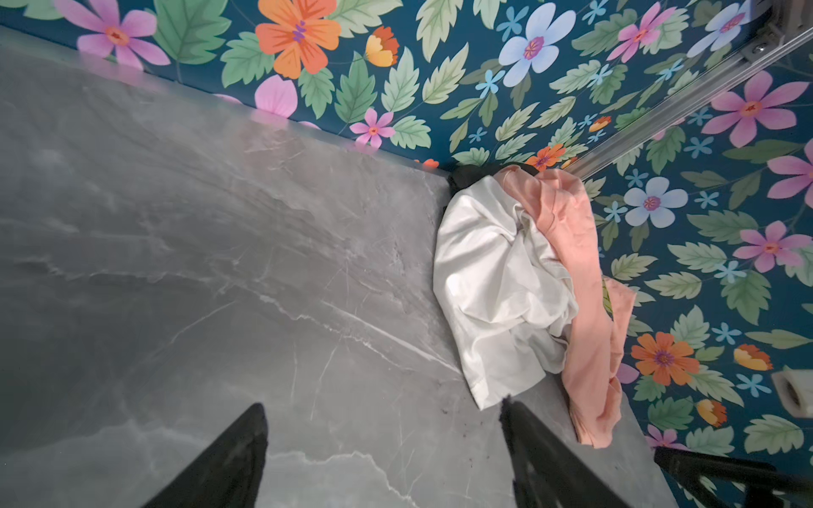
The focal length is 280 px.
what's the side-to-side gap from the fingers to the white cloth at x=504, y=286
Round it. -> Roughly 13 cm right.
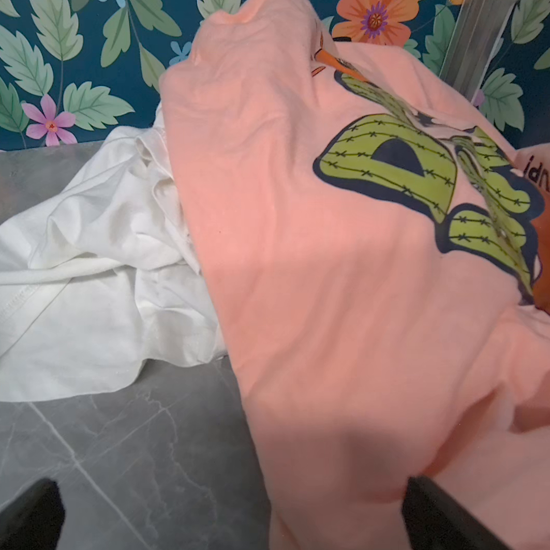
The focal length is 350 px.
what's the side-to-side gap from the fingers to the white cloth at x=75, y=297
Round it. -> Roughly 11 cm left.
